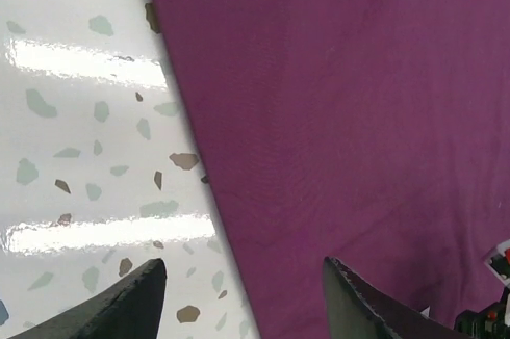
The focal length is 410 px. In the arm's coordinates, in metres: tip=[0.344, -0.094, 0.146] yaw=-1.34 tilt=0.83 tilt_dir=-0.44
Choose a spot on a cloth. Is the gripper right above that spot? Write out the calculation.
Cloth: pixel (375, 87)
Where the gripper would land: (131, 194)
Offset right in the picture ≈ 0.221 m
Offset up in the picture ≈ 0.072 m
Picture right, in the arm's axes = (cos(yaw), sin(yaw)) = (cos(-1.34), sin(-1.34)) = (0.229, -0.973)
Picture up, in the arm's axes = (-sin(yaw), cos(yaw)) = (0.973, 0.229)
Move = offset right × picture right + offset up × picture up = 0.221 × (0.229, -0.973) + 0.072 × (0.973, 0.229) = (0.121, -0.199) m
Goal = tip + move = (0.344, -0.094) + (0.121, -0.199) = (0.465, -0.293) m
Length of the move = √(0.121² + (-0.199)²) = 0.233 m
Lined up (within 0.02 m)? 0.233 ≥ 0.02, so no
